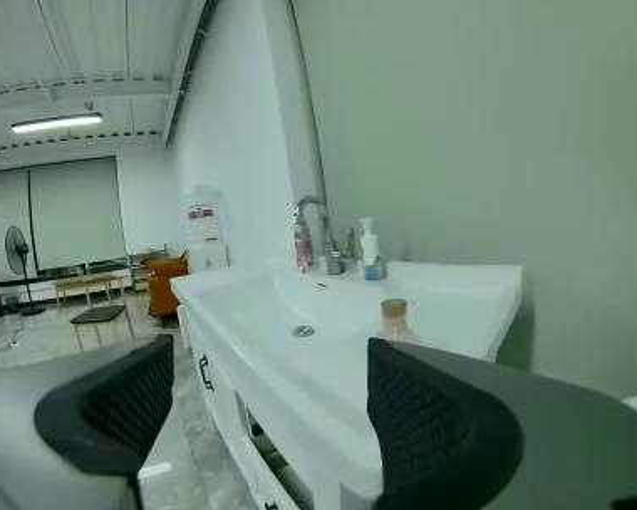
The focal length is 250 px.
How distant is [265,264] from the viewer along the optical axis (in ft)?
3.744

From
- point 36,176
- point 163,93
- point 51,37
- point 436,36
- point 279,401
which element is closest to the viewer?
point 279,401

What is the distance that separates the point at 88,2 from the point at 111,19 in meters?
0.280

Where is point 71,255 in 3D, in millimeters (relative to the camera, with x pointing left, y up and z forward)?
(4325, -184, 3203)

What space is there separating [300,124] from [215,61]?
4.077 ft

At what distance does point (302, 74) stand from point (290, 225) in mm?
733

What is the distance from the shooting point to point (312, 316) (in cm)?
83.4

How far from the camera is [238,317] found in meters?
0.854

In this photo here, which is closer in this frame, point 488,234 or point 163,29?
point 488,234

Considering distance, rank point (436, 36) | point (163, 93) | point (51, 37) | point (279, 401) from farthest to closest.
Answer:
1. point (163, 93)
2. point (51, 37)
3. point (436, 36)
4. point (279, 401)

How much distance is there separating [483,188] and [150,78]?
11.303ft

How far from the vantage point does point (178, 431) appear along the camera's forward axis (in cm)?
105.9

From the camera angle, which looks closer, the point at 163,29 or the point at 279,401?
the point at 279,401

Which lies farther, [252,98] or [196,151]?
[196,151]

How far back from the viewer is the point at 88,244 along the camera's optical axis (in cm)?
335.4

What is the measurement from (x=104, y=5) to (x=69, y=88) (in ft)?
4.471

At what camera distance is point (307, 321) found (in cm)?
82.7

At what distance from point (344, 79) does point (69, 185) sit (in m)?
5.037

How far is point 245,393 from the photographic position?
1.313ft

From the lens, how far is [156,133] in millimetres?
3717

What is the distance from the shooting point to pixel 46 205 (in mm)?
2838

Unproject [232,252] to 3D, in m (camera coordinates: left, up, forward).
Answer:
(0.648, 0.009, 1.846)

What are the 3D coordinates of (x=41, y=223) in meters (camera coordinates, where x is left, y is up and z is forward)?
(4.859, 0.362, 2.823)
